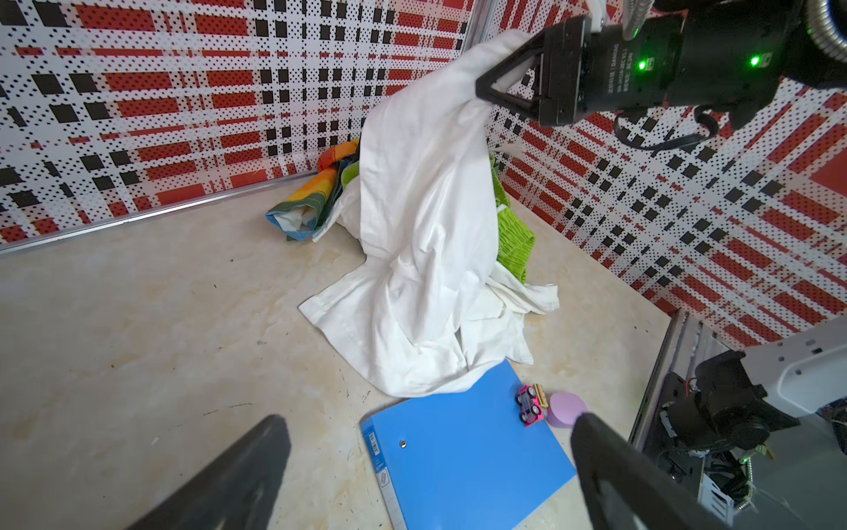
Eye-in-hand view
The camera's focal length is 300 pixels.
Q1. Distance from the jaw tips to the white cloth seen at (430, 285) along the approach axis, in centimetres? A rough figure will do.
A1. 26 centimetres

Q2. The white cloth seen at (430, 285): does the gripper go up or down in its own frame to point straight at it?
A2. down

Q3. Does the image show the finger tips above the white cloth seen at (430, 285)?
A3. no

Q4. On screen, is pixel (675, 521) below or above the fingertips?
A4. below

